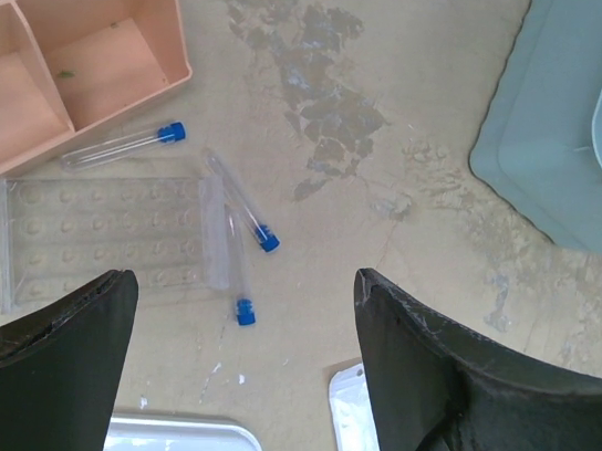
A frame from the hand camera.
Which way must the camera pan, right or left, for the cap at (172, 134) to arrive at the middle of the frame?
left
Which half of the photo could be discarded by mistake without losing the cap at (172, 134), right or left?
right
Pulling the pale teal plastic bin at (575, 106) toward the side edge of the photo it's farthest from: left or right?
left
